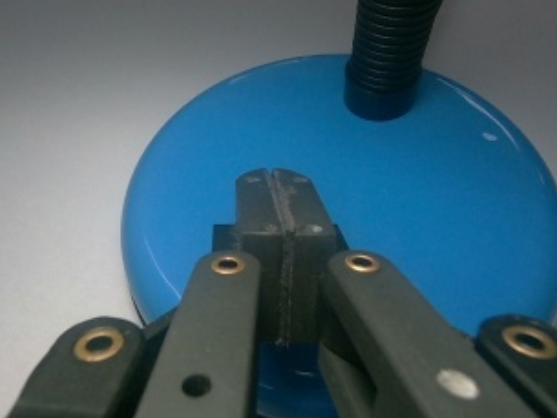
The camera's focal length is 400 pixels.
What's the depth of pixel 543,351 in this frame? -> 5.8 cm.
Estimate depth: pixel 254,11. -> 22.9 cm.
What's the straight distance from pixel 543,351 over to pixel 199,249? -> 8.3 cm.
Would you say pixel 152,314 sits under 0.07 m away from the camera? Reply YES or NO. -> NO.
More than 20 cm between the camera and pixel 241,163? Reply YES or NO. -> NO.
